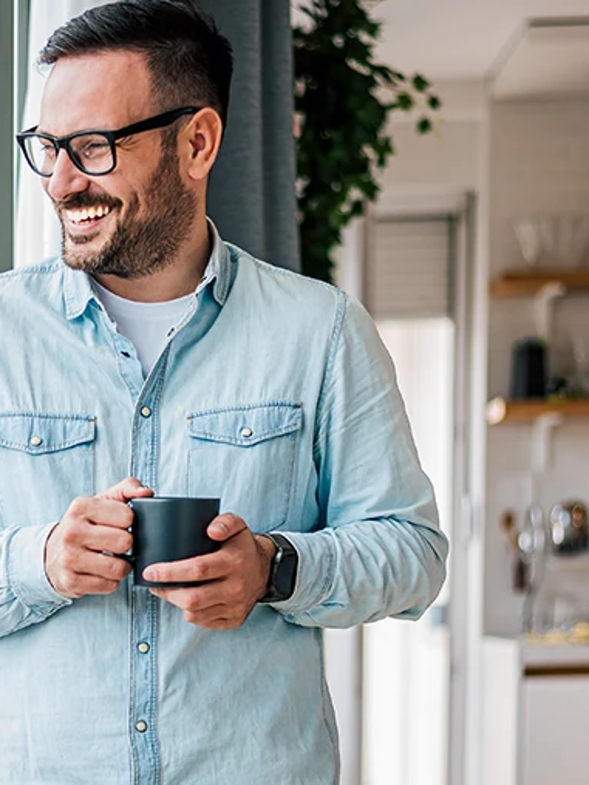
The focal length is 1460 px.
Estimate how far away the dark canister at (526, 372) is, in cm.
541.0
